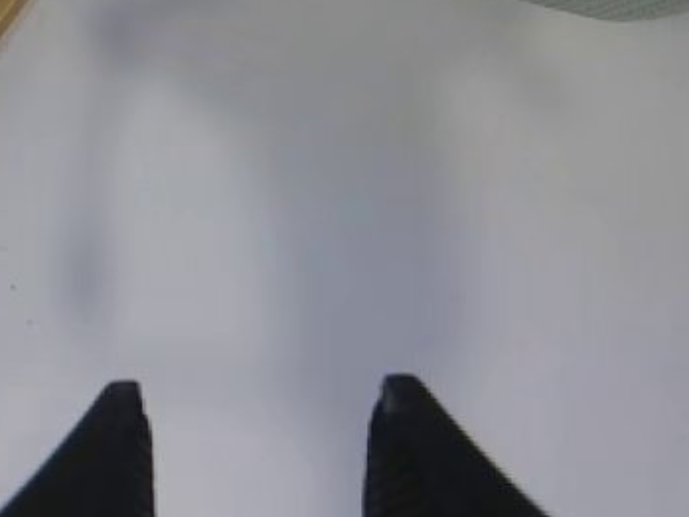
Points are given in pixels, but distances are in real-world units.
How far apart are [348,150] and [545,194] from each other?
82 millimetres

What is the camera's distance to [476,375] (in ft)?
1.305

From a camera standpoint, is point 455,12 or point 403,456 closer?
point 403,456

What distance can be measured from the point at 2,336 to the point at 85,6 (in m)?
0.137

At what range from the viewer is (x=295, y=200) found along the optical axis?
1.281 feet

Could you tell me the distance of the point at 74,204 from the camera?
14.97 inches

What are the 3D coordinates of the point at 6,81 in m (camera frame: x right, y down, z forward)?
(-0.136, -0.071, 0.378)

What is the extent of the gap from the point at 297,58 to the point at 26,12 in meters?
0.111

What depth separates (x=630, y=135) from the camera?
0.408 m

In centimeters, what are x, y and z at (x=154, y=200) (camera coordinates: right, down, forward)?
(-7.6, -2.3, 38.4)

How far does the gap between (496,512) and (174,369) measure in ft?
1.006

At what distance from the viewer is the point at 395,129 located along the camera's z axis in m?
0.396

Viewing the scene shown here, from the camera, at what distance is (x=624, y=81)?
16.06 inches

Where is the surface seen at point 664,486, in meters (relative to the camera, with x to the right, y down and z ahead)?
(0.126, 0.090, 0.406)

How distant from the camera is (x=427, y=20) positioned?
1.308 ft

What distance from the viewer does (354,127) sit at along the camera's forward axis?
394 millimetres

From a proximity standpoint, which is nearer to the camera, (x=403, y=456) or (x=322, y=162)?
(x=403, y=456)

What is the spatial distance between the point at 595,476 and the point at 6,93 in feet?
0.921

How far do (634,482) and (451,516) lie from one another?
1.116 ft

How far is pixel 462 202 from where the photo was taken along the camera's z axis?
1.308 ft

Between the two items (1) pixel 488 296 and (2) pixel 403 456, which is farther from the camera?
(1) pixel 488 296
